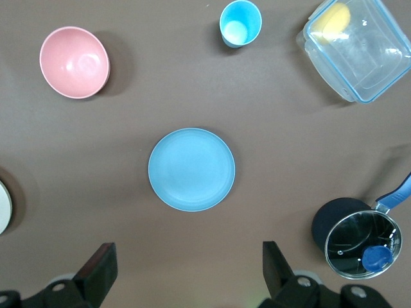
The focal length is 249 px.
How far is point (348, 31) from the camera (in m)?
0.48
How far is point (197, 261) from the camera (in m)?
0.64
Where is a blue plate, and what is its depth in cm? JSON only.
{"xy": [191, 169], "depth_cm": 58.5}
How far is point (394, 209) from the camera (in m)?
0.61
